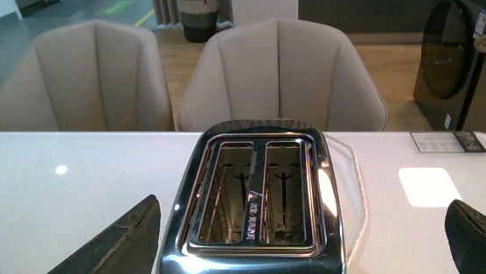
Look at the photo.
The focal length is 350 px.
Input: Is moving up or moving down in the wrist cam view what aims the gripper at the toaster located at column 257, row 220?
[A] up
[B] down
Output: B
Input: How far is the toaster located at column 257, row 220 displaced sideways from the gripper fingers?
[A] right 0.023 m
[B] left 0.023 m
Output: B
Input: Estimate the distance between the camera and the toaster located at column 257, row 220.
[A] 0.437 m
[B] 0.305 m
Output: B
